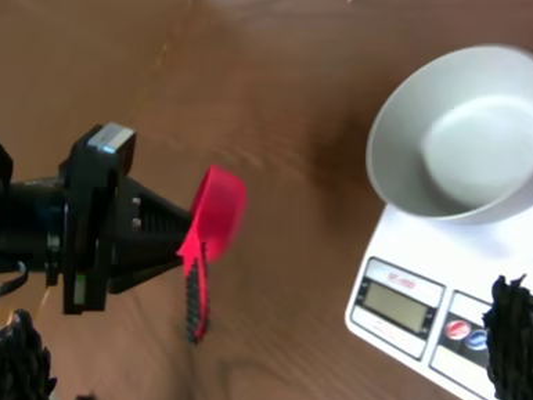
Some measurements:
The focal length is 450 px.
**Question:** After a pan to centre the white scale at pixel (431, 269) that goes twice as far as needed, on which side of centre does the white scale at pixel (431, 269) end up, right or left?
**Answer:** Left.

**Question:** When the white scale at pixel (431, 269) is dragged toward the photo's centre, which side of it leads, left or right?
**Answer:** Left.

